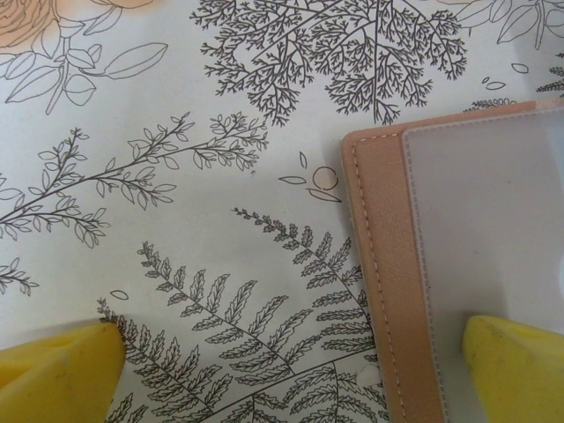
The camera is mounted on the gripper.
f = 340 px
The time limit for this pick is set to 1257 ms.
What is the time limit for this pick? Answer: 1257 ms
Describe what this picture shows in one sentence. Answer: Two yellow gripper fingers are over a pale surface printed with dark leaves and ferns, with a tan, stitched holder with a clear window lying on the right.
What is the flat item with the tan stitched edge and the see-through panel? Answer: A card holder
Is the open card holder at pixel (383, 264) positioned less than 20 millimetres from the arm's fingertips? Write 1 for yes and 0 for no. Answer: 0
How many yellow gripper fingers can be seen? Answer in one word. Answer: Two
